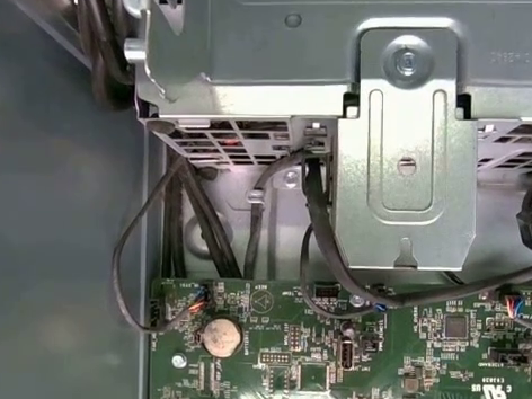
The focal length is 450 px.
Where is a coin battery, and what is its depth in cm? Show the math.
Pixel: (222, 335)
Opposite edges: (207, 322), (236, 351)
Size in the image = √((236 − 207)² + (351 − 322)²) = 41 px
Real size ≈ 2.1 cm
Depth = focal length × real size ÷ size in the image = 450 × 2.1 ÷ 41 = 23.0 cm
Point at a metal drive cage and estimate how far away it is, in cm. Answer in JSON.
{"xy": [407, 145], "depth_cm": 15.4}
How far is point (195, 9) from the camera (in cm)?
15.2
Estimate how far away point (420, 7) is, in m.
0.15
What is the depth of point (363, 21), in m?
0.15
